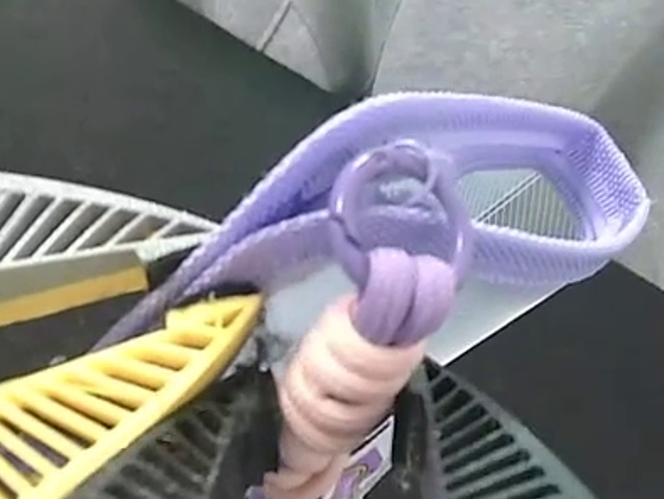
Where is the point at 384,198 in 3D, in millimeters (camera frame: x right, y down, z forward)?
(8, -8, 120)

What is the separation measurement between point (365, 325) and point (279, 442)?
1.10 inches

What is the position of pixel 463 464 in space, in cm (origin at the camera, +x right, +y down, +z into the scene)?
(1.8, 3.0, 10.6)

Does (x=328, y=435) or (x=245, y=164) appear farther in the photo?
(x=245, y=164)

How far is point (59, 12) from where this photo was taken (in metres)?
0.55

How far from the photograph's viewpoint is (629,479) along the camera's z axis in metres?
0.36

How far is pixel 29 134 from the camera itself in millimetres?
445

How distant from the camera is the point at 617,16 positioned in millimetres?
518

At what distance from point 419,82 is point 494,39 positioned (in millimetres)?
68

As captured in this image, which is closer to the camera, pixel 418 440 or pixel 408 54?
pixel 418 440

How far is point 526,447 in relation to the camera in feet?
0.35

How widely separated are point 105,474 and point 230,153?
38.8cm

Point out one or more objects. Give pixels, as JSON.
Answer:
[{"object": "purple ring", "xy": [389, 200]}, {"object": "pink coil cord", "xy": [330, 378]}]

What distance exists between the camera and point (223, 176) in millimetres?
456

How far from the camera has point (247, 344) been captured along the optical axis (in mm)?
132

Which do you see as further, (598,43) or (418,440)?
(598,43)

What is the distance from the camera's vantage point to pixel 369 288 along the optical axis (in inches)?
4.38

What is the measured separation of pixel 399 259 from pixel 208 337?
36mm
